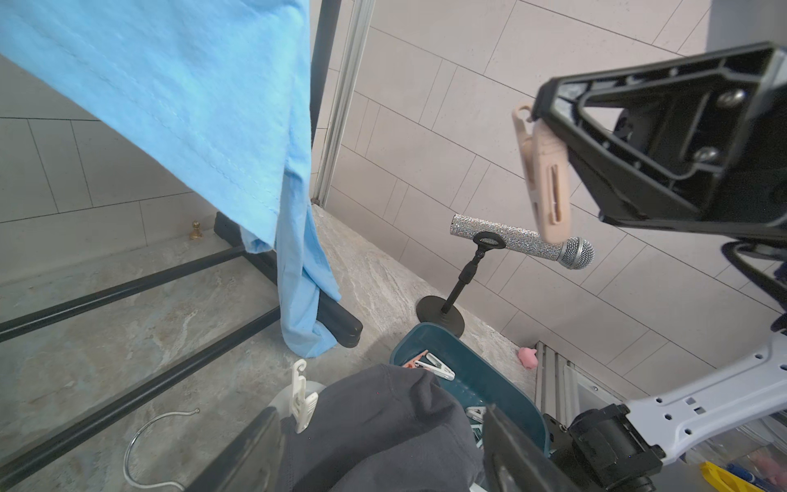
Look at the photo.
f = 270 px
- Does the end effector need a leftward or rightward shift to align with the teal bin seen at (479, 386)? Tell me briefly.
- Confirmed: right.
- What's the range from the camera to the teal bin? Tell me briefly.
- That's 47.7 centimetres.
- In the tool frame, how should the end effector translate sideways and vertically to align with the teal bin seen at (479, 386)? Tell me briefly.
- Shift 17.0 centimetres to the right and 31.5 centimetres down.
